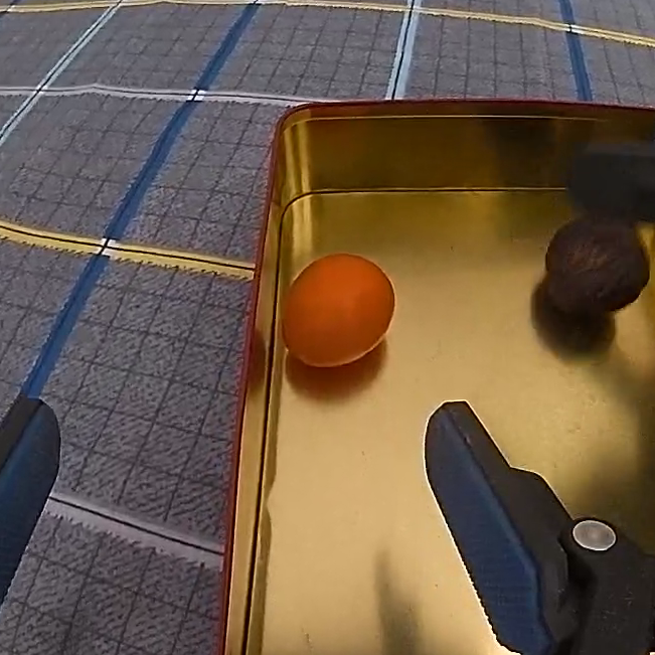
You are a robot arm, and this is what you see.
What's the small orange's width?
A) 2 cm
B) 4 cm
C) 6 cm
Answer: B
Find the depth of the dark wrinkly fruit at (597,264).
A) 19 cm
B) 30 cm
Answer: A
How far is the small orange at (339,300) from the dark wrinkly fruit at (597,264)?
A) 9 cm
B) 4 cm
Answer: A
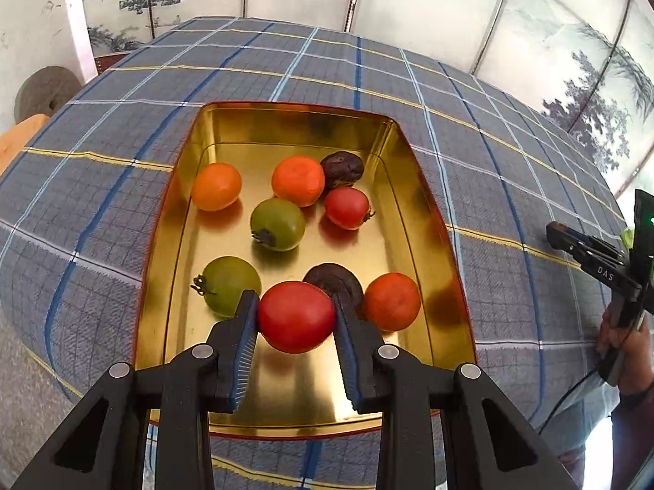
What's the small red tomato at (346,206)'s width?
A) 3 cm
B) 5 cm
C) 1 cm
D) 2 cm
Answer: A
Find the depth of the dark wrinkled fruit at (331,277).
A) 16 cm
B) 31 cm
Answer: A
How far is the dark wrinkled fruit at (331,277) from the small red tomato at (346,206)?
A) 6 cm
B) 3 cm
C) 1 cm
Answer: A
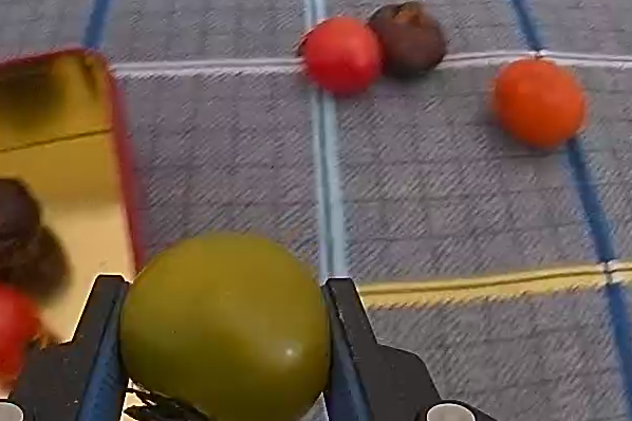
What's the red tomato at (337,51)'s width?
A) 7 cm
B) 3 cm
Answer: B
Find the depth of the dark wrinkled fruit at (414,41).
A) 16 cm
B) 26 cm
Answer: B
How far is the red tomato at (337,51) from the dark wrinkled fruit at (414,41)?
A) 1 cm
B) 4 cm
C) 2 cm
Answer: B
